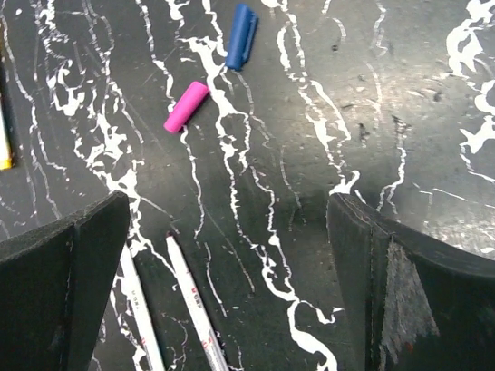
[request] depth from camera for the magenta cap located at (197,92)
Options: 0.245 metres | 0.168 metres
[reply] 0.245 metres
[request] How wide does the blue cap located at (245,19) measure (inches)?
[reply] 0.6 inches
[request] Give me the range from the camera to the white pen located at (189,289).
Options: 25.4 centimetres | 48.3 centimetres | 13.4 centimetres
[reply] 25.4 centimetres
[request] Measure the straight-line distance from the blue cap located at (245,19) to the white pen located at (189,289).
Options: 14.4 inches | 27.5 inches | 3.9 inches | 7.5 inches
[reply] 7.5 inches
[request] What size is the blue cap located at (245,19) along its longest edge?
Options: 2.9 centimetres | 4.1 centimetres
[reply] 4.1 centimetres
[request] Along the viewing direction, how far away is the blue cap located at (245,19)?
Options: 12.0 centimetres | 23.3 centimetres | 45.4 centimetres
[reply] 23.3 centimetres
